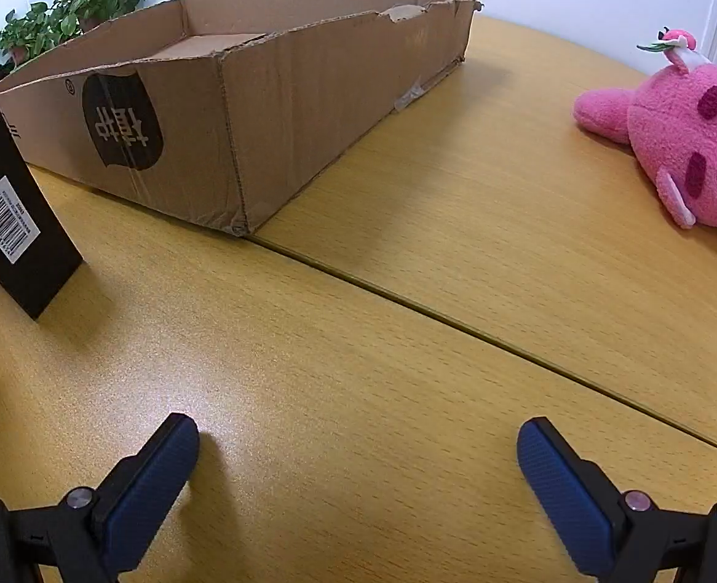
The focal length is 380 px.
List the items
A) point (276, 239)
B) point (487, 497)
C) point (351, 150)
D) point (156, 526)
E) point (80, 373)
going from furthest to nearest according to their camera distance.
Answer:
point (351, 150) → point (276, 239) → point (80, 373) → point (487, 497) → point (156, 526)

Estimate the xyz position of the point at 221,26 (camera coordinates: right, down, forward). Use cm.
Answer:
(-19.8, -39.1, 42.8)

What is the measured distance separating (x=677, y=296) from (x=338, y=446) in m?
0.182

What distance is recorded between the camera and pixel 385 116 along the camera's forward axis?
230 millimetres

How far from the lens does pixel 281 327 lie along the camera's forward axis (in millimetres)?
133

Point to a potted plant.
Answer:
[70,9]

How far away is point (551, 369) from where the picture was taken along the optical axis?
123 millimetres

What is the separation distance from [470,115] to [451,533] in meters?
0.258

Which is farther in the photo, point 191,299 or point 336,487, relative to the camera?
point 191,299

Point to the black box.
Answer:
(0,213)

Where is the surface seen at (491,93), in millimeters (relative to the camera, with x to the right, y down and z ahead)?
(116, -174, 284)

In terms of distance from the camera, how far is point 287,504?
0.095 m

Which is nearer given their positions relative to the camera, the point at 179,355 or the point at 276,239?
the point at 179,355

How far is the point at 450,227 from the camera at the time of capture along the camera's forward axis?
167 millimetres

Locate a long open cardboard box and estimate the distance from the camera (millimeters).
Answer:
[243, 114], 116 millimeters

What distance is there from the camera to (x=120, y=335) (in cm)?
12.9

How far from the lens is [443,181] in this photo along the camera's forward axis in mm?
190

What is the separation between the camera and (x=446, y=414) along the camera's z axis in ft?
0.370

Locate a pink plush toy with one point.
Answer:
[716, 164]

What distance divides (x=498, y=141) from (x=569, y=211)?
2.90 inches

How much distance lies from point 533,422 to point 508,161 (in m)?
0.167
